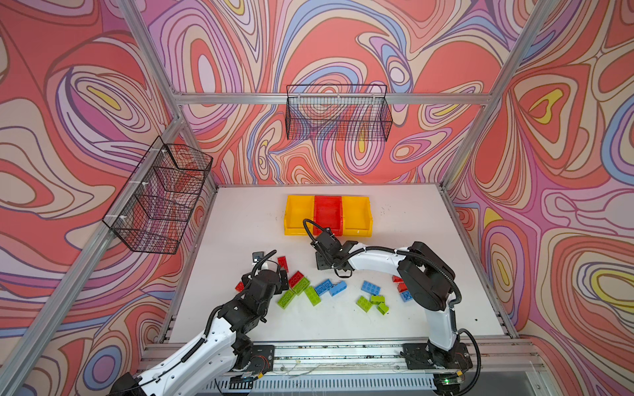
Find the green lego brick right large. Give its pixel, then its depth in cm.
(366, 304), 84.0 cm
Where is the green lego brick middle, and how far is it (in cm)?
(314, 298), 85.9 cm
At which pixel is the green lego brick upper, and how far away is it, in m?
(301, 284), 0.883 m
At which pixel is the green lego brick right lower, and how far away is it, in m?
(383, 309), 0.825 m
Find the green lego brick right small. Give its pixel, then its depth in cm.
(379, 299), 85.1 cm
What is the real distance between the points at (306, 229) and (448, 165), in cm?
87.4
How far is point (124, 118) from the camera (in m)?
0.706
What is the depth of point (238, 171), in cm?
122.1
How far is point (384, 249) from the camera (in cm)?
60.8
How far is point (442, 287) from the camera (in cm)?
51.7
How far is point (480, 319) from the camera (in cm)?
82.9
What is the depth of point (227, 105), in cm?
96.8
